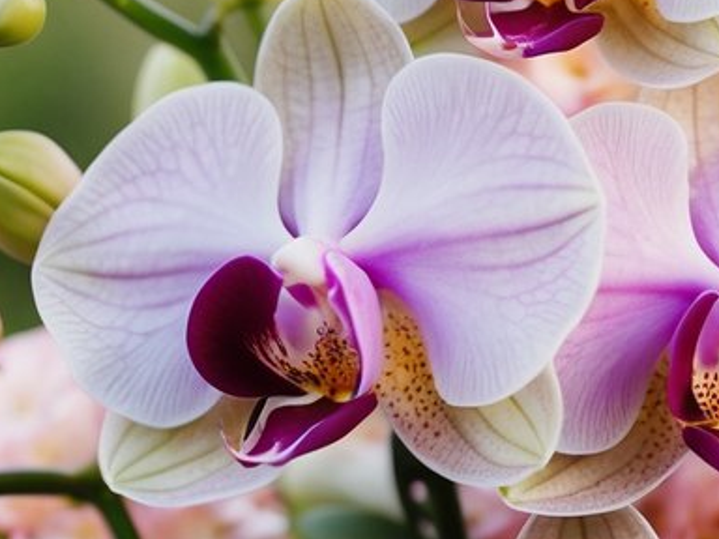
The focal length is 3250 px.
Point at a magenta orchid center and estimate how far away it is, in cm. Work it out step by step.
Location: (291, 347)
Endpoints: (281, 247), (300, 450)
Size in the image = √((300 − 281)² + (450 − 247)²) = 204 px
True size ≈ 3.0 cm
Depth = focal length × true size / size in the image = 3250 × 3.0 / 204 = 47.8 cm
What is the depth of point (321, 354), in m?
0.48
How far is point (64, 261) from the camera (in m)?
0.49
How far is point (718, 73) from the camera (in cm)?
50.5
